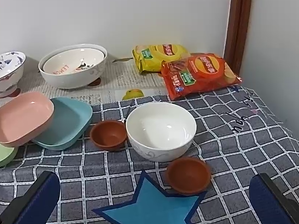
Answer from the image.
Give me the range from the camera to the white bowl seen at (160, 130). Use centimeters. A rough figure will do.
In this image, the depth of the white bowl seen at (160, 130) is roughly 43 cm.

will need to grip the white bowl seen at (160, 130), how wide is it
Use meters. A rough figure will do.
The width across the white bowl seen at (160, 130) works out to 0.12 m.

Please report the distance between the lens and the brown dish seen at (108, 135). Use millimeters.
The camera sees the brown dish seen at (108, 135) at a depth of 428 mm.

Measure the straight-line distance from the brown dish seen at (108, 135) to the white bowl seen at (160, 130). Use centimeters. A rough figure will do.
Going straight from the brown dish seen at (108, 135) to the white bowl seen at (160, 130) covers 10 cm.

